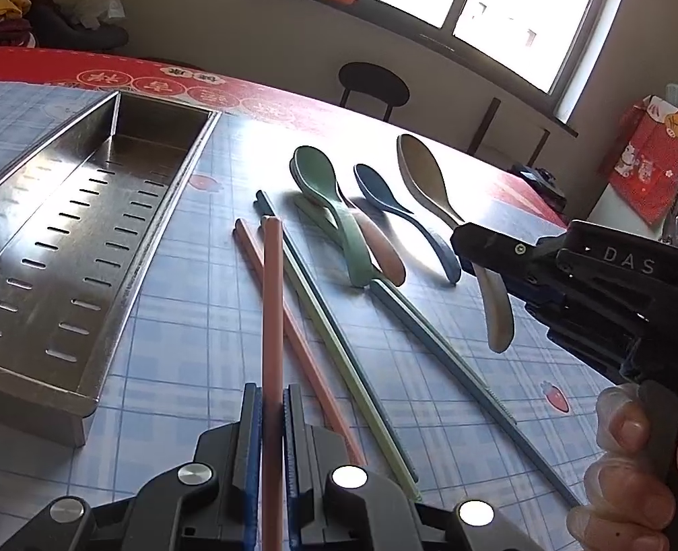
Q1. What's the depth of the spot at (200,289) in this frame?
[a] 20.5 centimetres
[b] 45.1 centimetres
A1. [a] 20.5 centimetres

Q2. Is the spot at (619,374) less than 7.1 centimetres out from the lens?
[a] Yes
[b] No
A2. [b] No

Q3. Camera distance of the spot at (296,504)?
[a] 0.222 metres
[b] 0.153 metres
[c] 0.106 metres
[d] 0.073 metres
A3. [d] 0.073 metres

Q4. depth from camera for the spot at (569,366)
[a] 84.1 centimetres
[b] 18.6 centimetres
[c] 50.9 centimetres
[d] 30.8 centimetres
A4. [d] 30.8 centimetres

